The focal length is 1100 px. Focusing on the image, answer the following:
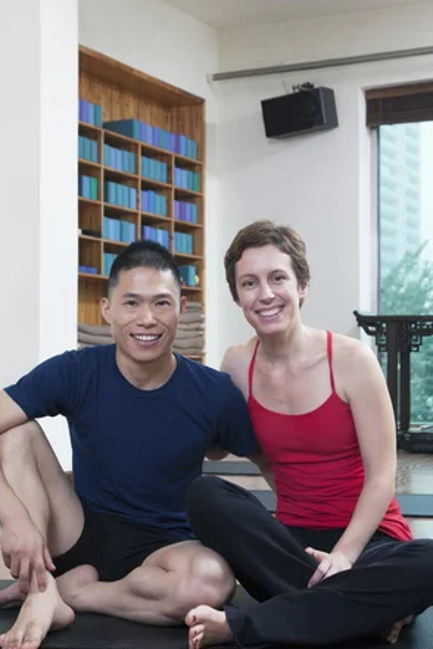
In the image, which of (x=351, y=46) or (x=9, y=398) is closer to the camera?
(x=9, y=398)

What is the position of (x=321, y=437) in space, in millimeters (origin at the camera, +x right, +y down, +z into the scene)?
(218, 234, 2272)

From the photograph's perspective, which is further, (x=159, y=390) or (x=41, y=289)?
(x=41, y=289)

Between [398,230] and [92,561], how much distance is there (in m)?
5.63

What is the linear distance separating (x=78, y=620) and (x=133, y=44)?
206 inches

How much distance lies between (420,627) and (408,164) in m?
5.76

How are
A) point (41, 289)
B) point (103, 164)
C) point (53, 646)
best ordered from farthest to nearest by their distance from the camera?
point (103, 164) > point (41, 289) > point (53, 646)

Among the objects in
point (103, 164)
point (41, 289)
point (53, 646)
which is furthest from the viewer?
point (103, 164)

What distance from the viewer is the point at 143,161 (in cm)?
713

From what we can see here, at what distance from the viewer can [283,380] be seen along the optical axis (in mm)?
2335

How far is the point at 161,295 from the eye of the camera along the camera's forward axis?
7.57 feet

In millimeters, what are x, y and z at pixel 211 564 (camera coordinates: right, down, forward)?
(-10, 477, 2183)

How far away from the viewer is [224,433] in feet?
7.72

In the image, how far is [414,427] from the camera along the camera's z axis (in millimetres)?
7056

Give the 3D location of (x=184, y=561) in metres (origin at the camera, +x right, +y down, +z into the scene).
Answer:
(-0.06, 0.47, 2.19)

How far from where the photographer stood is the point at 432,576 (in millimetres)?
2039

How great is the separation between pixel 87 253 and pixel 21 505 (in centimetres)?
454

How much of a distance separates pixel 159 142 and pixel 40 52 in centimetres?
247

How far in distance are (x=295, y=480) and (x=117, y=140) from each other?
16.3 ft

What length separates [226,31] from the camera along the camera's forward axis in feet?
26.2

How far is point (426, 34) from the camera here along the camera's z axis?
24.1 feet

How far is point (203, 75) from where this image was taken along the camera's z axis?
310 inches
